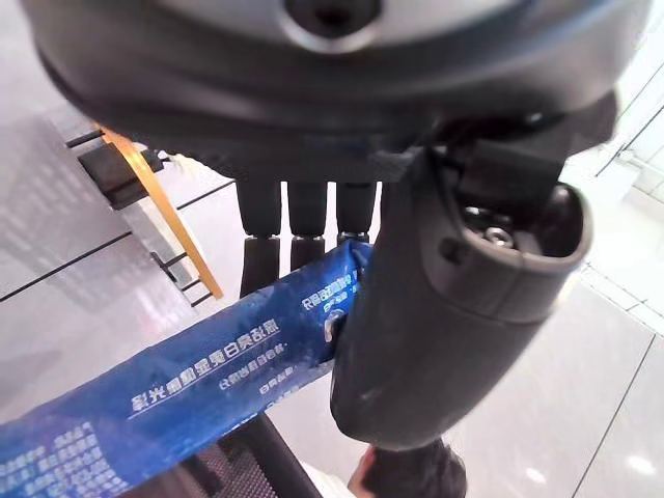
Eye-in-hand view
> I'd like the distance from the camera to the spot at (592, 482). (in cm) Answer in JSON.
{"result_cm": 106.5}
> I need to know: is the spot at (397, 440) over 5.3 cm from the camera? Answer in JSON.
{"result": true}
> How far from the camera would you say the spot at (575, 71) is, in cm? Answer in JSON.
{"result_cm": 4.3}
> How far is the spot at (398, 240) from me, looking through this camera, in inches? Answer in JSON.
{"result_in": 2.5}
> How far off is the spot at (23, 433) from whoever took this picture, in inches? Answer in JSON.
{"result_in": 3.5}
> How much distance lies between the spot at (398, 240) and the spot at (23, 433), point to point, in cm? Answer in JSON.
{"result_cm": 11.9}
